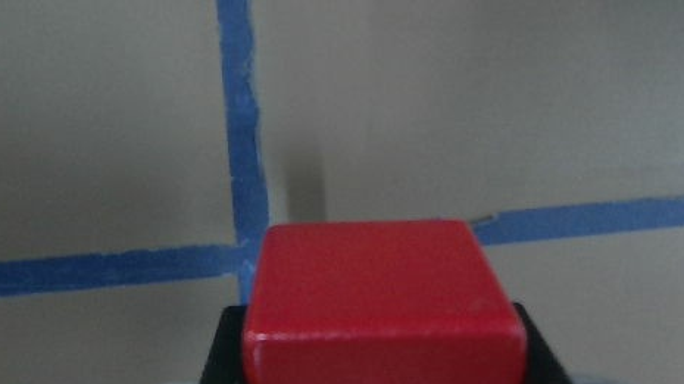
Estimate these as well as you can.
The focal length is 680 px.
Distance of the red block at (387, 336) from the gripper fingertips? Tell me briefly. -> The red block at (387, 336) lies roughly 3.6 cm from the fingertips.
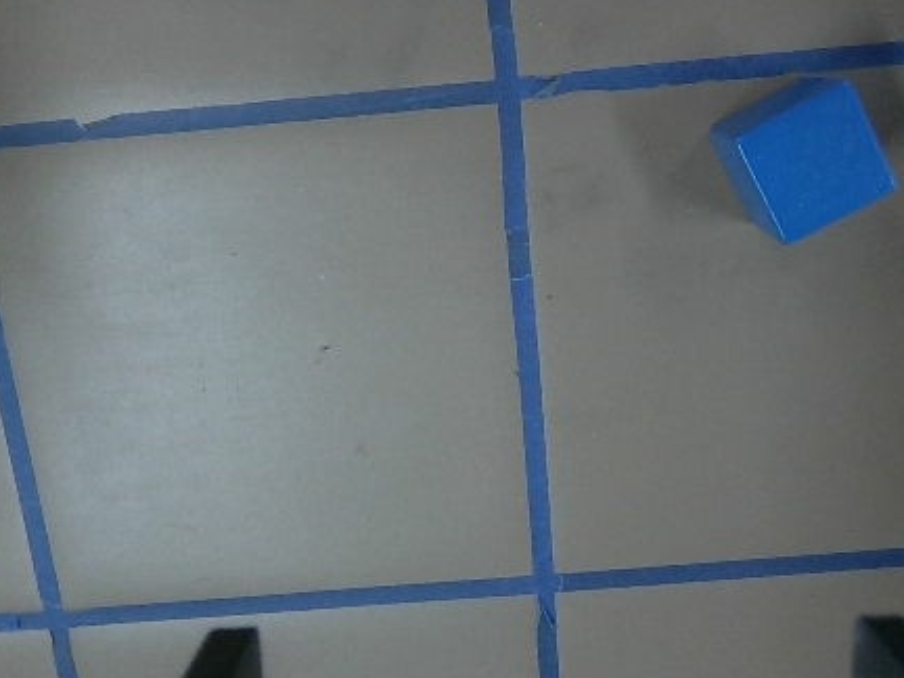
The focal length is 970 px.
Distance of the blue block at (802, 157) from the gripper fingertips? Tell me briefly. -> The blue block at (802, 157) lies roughly 26.8 cm from the fingertips.
